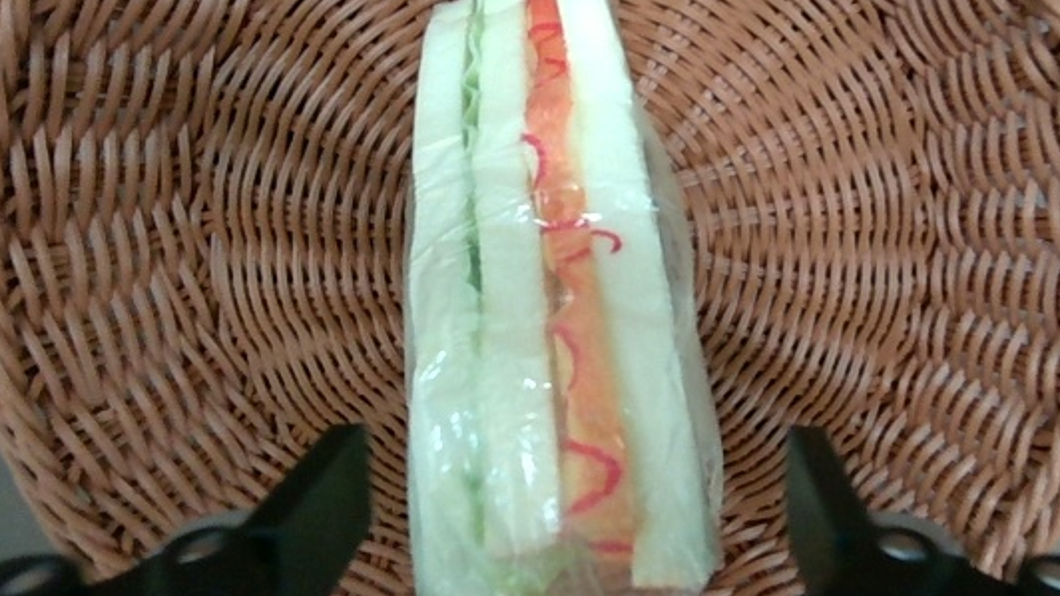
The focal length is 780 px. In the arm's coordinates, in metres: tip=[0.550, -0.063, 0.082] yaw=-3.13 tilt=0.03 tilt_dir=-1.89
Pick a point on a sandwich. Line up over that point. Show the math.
Sandwich: pixel (552, 327)
Going straight down, the gripper lands at: (583, 445)
Error right in the picture ≈ -0.004 m
Error up in the picture ≈ 0.033 m
Picture right, in the arm's axes = (cos(yaw), sin(yaw)) = (cos(-3.13), sin(-3.13)) = (-1.000, -0.012)
Picture up, in the arm's axes = (-sin(yaw), cos(yaw)) = (0.012, -1.000)
Move = error right × picture right + error up × picture up = -0.004 × (-1.000, -0.012) + 0.033 × (0.012, -1.000) = (0.004, -0.033) m
New position = tip + move = (0.550, -0.063) + (0.004, -0.033) = (0.554, -0.096) m
Distance to move = √(0.004² + (-0.033)²) = 0.033 m
Lined up to begin with (within 0.02 m)? 0.033 ≥ 0.02, so no
